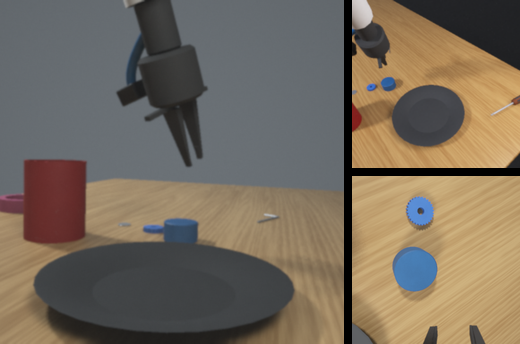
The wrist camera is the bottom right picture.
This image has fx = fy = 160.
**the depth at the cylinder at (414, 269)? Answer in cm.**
~17.4cm

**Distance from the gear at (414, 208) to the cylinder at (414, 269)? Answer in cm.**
~6.8cm

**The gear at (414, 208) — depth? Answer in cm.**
~17.9cm

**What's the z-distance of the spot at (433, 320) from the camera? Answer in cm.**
~22.9cm

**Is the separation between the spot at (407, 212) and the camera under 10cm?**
no

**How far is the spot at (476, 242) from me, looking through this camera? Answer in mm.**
~224mm

